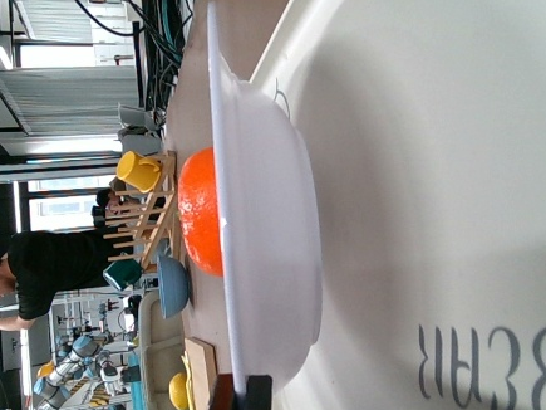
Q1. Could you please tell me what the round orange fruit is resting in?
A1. In a white dish.

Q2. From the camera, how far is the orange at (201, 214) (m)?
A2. ~0.246 m

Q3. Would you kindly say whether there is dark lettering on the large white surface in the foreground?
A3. Yes, there is dark lettering on it.

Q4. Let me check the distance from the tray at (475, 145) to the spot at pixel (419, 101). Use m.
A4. ~0.034 m

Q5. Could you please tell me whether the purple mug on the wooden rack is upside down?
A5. There is no purple mug visible on the wooden rack; the mugs there are yellow and dark green.

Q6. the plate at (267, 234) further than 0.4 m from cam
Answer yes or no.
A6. no

